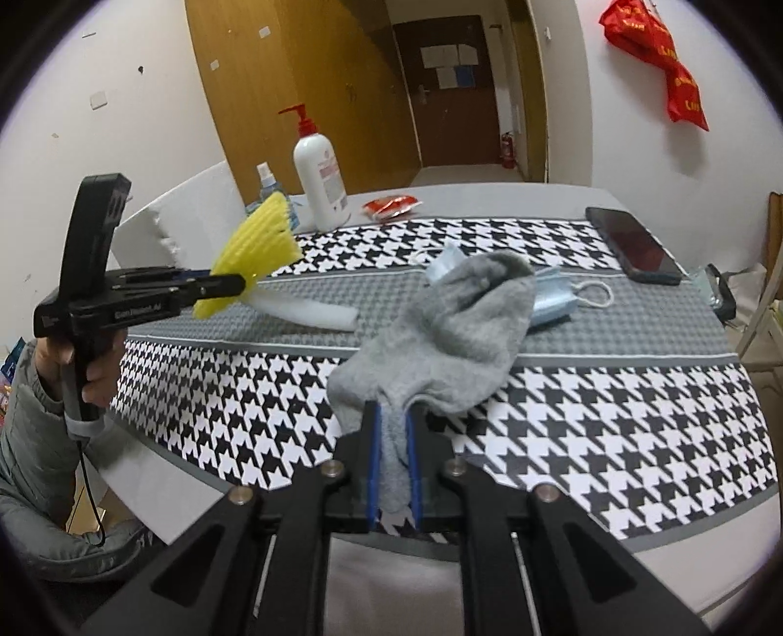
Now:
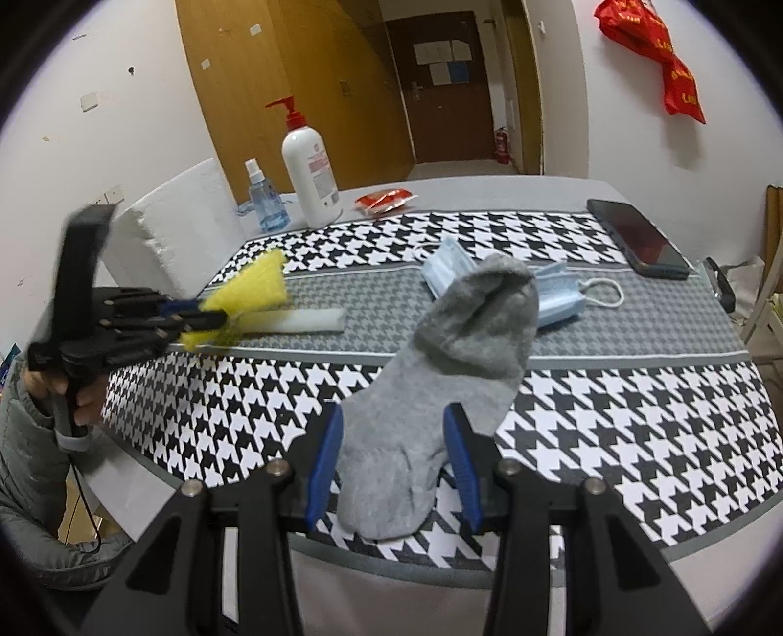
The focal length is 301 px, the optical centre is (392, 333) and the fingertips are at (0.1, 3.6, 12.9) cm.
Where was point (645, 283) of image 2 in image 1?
[637, 288]
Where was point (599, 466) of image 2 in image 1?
[585, 454]
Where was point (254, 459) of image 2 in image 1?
[268, 445]
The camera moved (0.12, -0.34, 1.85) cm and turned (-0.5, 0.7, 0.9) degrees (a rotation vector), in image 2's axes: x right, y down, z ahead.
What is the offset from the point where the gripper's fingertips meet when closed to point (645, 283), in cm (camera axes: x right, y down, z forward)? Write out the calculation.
Match in image 1: (637, 288)
Lens distortion: too large to triangulate
Estimated depth ≈ 19.7 cm
Right of the camera ≈ 23.0 cm
Down from the camera ≈ -4.5 cm
Offset = (right, down, depth) − fingertips = (23.0, -4.5, 19.7) − (0.1, 3.6, 12.9) = (22.9, -8.1, 6.8) cm
Would closing now pinch that exact spot? no
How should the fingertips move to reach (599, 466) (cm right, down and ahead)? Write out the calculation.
Match in image 1: (585, 454)
Lens distortion: too large to triangulate
Estimated depth ≈ 11.6 cm
Right of the camera ≈ 10.7 cm
Down from the camera ≈ 6.9 cm
Offset = (right, down, depth) − fingertips = (10.7, 6.9, 11.6) − (0.1, 3.6, 12.9) = (10.6, 3.3, -1.3) cm
Would closing now pinch that exact spot? no
